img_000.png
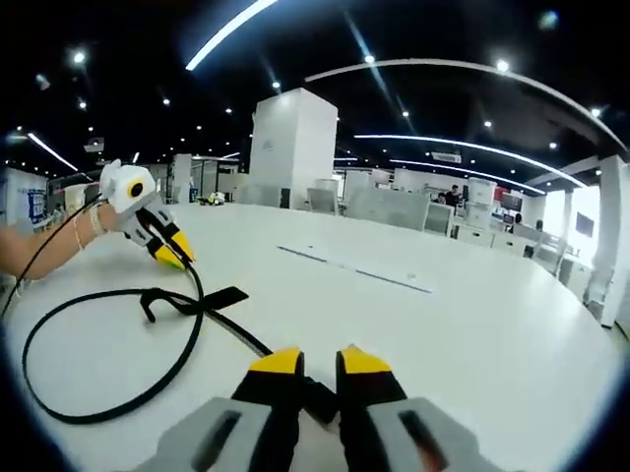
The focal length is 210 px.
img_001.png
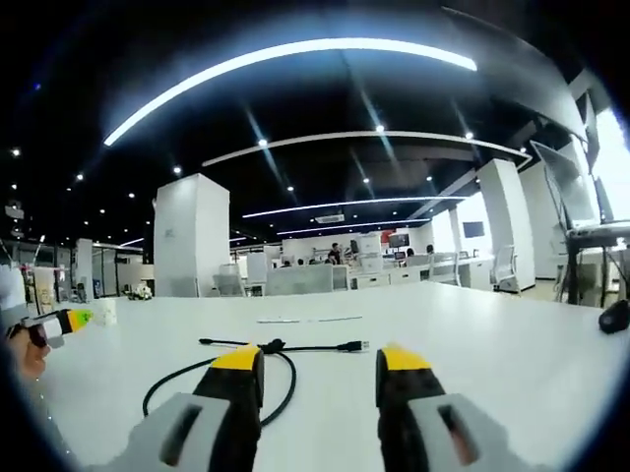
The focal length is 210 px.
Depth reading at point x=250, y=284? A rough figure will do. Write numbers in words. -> two hundred sixty-four centimetres
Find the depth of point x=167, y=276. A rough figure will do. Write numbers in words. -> two hundred sixty-nine centimetres
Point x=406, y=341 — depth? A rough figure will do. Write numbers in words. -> thirty-two centimetres
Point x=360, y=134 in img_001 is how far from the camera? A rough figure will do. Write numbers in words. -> two hundred fifty-three centimetres
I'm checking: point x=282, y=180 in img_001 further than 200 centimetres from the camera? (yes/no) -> yes
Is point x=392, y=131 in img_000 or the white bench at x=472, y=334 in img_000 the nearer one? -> the white bench at x=472, y=334 in img_000
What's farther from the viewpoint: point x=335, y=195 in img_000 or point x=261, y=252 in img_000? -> point x=335, y=195 in img_000
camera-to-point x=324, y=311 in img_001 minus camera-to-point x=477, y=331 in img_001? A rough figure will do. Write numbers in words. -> thirty-nine centimetres
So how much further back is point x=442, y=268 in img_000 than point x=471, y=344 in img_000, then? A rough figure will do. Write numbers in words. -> twenty-one centimetres
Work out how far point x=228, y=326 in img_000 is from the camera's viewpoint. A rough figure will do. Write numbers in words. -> seventeen centimetres
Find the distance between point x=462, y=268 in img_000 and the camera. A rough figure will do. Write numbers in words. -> thirty-seven centimetres
